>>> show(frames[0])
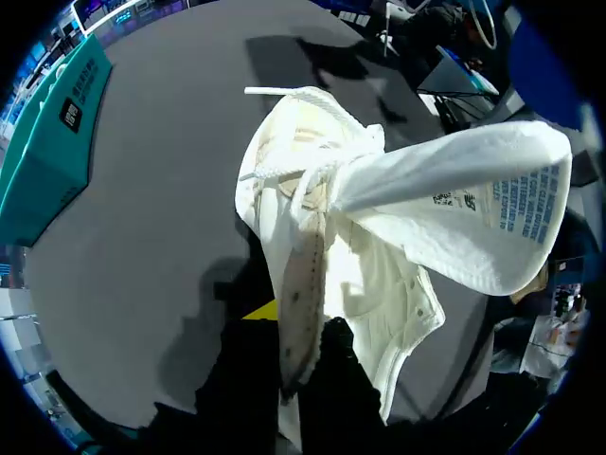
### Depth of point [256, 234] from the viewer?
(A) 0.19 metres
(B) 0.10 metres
(A) 0.19 metres

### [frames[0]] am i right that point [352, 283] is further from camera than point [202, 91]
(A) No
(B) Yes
(A) No

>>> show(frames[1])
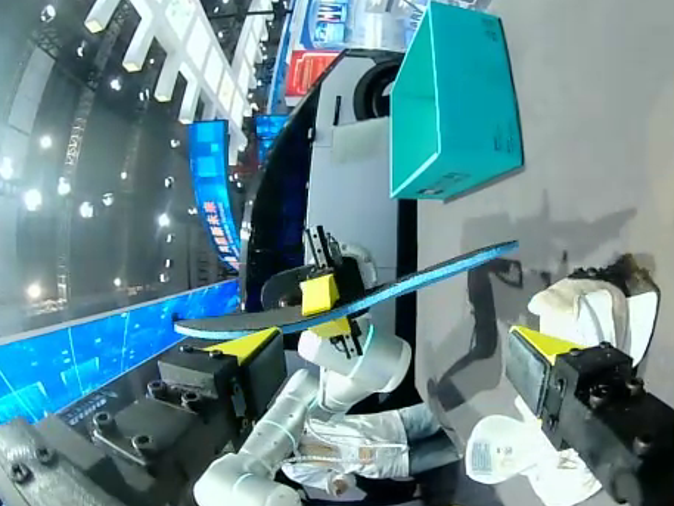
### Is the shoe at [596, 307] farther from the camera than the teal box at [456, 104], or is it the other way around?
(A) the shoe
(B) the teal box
(B) the teal box

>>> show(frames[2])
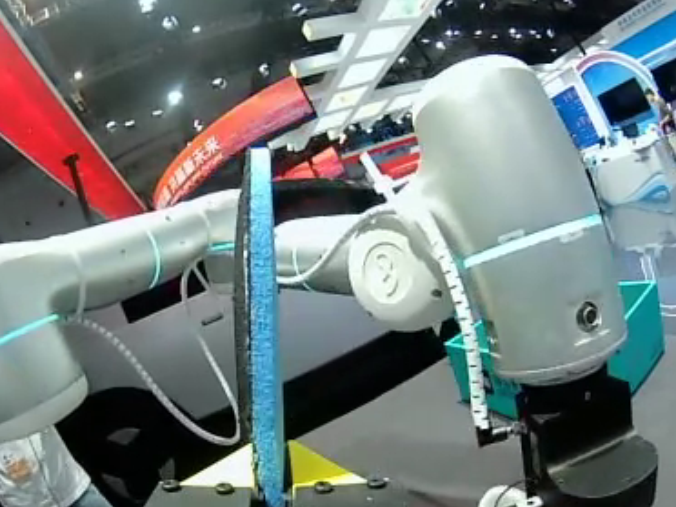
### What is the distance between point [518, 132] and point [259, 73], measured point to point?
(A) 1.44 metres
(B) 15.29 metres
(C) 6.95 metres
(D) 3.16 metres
(C) 6.95 metres

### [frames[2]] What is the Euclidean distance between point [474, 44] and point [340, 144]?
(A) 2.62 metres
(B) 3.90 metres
(B) 3.90 metres

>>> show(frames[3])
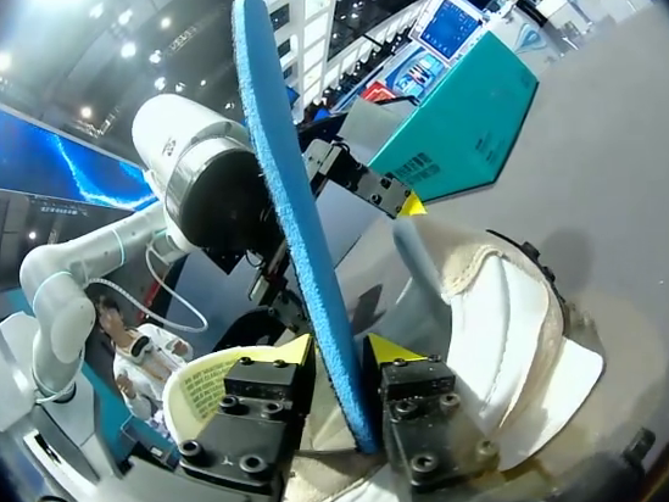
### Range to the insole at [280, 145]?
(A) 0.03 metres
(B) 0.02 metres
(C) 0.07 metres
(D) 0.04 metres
(C) 0.07 metres

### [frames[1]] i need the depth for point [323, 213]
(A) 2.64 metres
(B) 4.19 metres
(A) 2.64 metres

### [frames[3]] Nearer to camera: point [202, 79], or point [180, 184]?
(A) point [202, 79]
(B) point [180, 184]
(B) point [180, 184]

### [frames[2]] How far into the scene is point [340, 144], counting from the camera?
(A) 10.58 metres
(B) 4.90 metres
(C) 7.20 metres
(C) 7.20 metres

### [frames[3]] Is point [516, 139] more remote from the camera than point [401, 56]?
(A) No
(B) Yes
(A) No

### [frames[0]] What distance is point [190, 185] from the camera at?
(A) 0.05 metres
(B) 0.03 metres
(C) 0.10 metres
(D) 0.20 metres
(D) 0.20 metres

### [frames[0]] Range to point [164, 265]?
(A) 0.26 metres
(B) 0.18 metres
(B) 0.18 metres

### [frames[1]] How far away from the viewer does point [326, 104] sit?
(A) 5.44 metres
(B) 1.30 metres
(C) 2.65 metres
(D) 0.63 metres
(C) 2.65 metres

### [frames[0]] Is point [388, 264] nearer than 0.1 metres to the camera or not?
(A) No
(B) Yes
(A) No

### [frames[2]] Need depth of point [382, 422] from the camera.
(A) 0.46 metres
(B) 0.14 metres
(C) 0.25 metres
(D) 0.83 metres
(D) 0.83 metres

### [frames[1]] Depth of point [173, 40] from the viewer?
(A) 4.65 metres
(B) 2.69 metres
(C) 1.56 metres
(A) 4.65 metres

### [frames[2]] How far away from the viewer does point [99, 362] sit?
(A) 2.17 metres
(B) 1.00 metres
(A) 2.17 metres

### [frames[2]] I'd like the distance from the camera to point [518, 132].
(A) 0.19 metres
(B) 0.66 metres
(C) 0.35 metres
(A) 0.19 metres

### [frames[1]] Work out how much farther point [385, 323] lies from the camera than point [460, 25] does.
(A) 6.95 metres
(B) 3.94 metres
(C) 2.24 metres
(C) 2.24 metres

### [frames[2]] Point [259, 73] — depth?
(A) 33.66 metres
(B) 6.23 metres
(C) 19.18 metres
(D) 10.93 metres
(B) 6.23 metres

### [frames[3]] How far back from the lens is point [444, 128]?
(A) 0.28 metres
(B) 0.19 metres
(A) 0.28 metres

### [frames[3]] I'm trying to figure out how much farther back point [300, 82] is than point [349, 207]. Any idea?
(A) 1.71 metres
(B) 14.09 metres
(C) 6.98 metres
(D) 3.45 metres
(D) 3.45 metres

